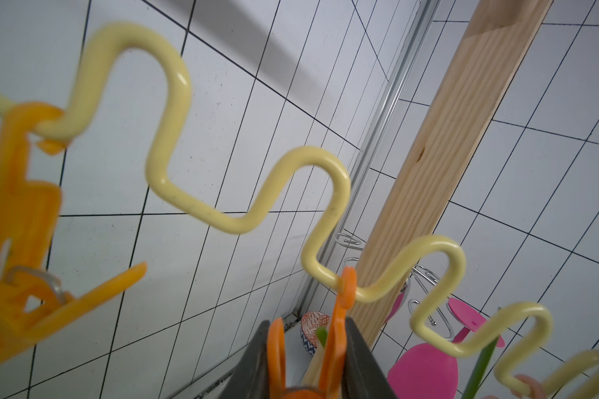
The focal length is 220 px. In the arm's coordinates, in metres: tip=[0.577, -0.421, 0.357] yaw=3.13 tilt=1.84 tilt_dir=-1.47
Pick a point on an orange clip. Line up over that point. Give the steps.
Orange clip: at (335, 342)
Spot straight below the gripper: (301, 327)
Error right in the image ≈ 0.009 m
Error up in the image ≈ -0.015 m
Image right, in the arm's axes = (cos(yaw), sin(yaw)) = (cos(3.13), sin(3.13)) = (-1.000, 0.012)
Image up, in the arm's axes = (-sin(yaw), cos(yaw)) = (-0.012, -1.000)
Move = error right × image right + error up × image up = 0.009 × (-1.000, 0.012) + (-0.015) × (-0.012, -1.000) = (-0.009, 0.015) m
Goal = tip + move = (0.577, -0.421) + (-0.009, 0.015) = (0.568, -0.406) m
Length of the move = √((-0.009)² + 0.015²) = 0.017 m
Lined up already (within 0.02 m)? 0.017 < 0.02, so yes
